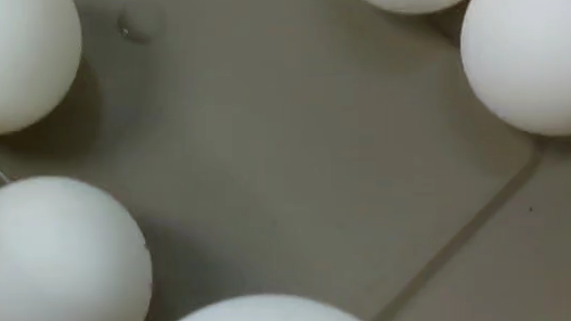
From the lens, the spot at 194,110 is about 8.6 inches away.
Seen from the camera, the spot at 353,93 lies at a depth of 8.8 inches.
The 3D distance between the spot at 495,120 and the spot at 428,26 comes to 1.0 inches.
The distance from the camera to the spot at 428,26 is 9.0 inches.
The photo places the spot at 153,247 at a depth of 8.3 inches.
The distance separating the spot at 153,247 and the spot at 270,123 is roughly 1.5 inches.
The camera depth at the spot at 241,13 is 8.9 inches.
